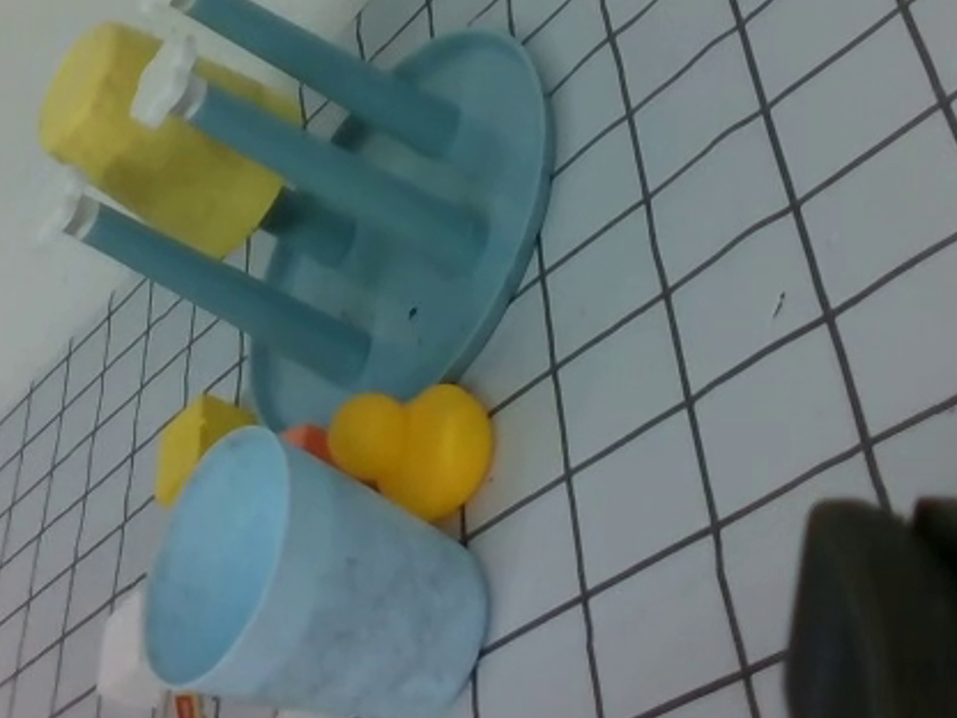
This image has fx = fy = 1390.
Question: Say which is nearer to the lens: the cup at pixel x=314, y=592 or the small yellow toy at pixel x=415, y=442.
Answer: I'd say the cup.

Question: What's the physical length of the cup at pixel x=314, y=592? Round it.
Answer: 9 centimetres.

Question: Is the width of the cup at pixel x=314, y=592 above 3 centimetres? Return a boolean.
Answer: true

